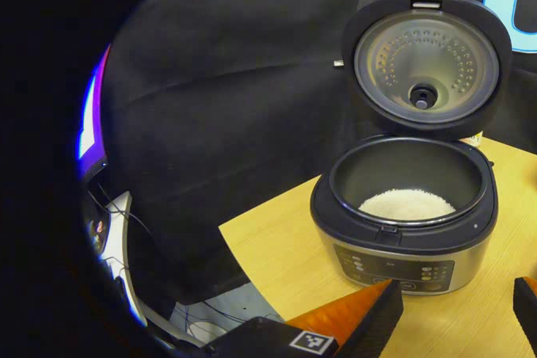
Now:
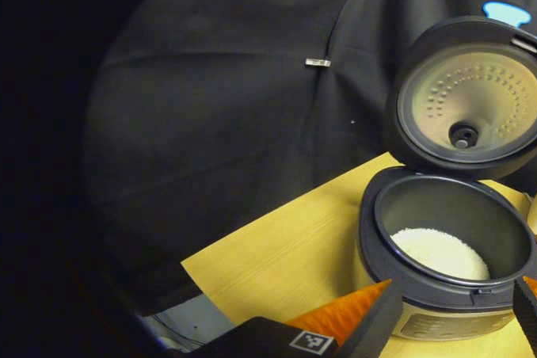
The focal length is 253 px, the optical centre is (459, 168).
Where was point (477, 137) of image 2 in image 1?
[435, 97]
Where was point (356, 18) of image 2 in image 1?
hidden
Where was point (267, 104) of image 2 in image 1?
[306, 104]
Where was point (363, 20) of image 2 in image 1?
hidden
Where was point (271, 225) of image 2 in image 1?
[294, 195]
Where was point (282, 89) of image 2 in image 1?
[318, 90]
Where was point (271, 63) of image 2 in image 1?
[302, 70]
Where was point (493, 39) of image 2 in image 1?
[398, 7]
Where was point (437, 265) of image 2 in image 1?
[406, 220]
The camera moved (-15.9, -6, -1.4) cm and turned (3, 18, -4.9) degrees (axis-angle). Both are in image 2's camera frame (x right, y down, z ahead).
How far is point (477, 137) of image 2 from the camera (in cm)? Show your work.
In image 1: (435, 97)
Lens distortion: too large to triangulate
Estimated depth ≈ 34.7 cm
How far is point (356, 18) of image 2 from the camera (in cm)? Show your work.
In image 1: hidden, so can't triangulate
Estimated depth ≈ 74.1 cm
